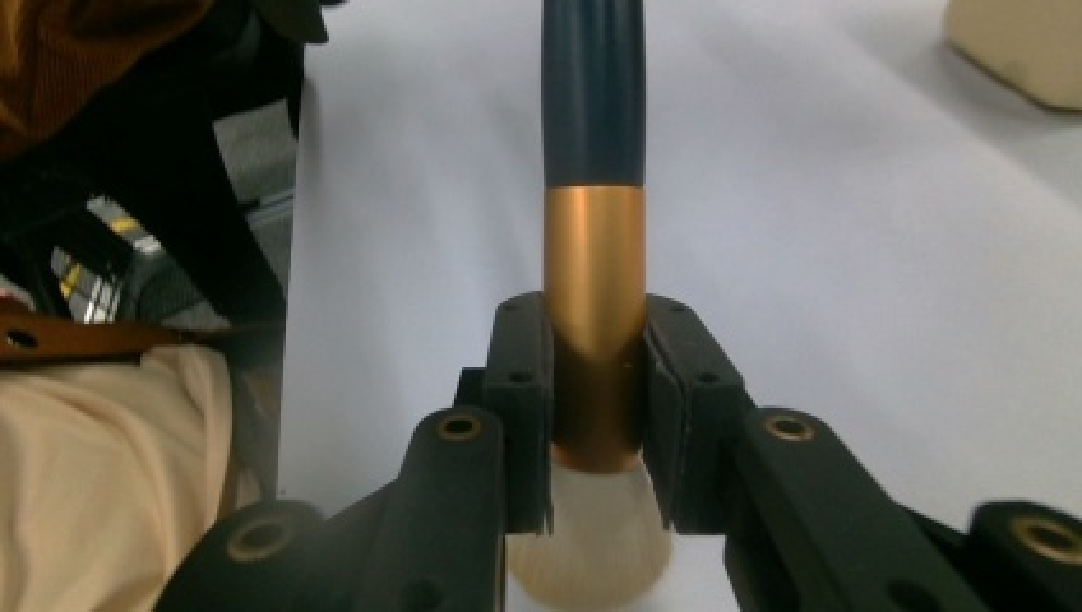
**open gripper how much for the gold ferrule in mm?**
13 mm

**Longest side of the gold ferrule — how long in mm?**
41 mm

